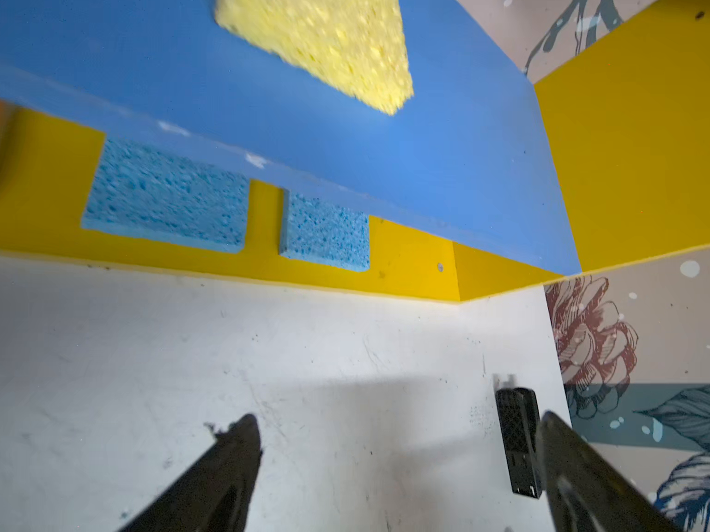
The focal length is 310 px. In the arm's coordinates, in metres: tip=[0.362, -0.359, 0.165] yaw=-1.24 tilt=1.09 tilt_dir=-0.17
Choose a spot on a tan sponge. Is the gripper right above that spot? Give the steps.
Tan sponge: pixel (330, 23)
Where the gripper would land: (229, 415)
Offset right in the image ≈ -0.039 m, ignoring height (the point only appears right of the landing spot because of the viewpoint)
Offset up in the image ≈ 0.126 m
Image right, in the arm's axes = (cos(yaw), sin(yaw)) = (cos(-1.24), sin(-1.24)) = (0.325, -0.946)
Image up, in the arm's axes = (-sin(yaw), cos(yaw)) = (0.946, 0.325)
Move = offset right × image right + offset up × image up = -0.039 × (0.325, -0.946) + 0.126 × (0.946, 0.325) = (0.107, 0.078) m
New position = tip + move = (0.362, -0.359) + (0.107, 0.078) = (0.469, -0.281) m
Length of the move = √(0.107² + 0.078²) = 0.132 m
Lined up (within 0.02 m)? 0.132 ≥ 0.02, so no
